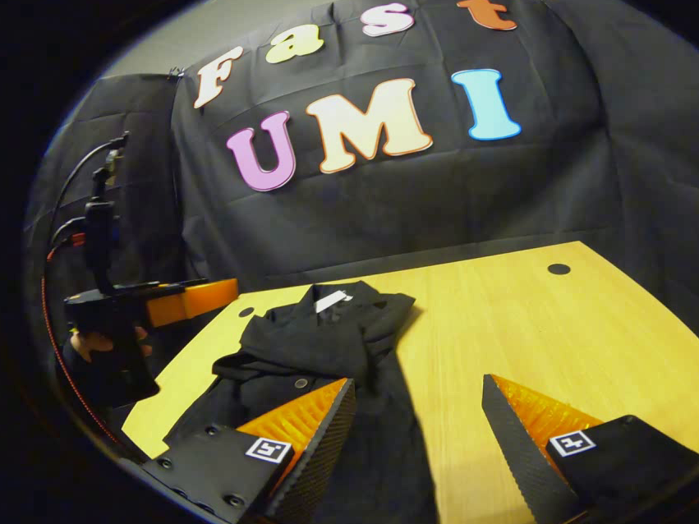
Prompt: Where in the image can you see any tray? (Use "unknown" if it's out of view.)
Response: unknown

Prompt: From where this photo was taken, how far away is the spot at x=246, y=429? No need to be exact. Say it as you would aloud.
Response: eighty-eight millimetres

Prompt: Where in the image can you see a yellow wooden table? (Use "unknown" if it's out of view.)
Response: x=546, y=334

Prompt: how far away is the spot at x=618, y=233 from the camera in this shot
No need to be exact. Say it as you would aloud.
Response: six hundred fifty-four millimetres

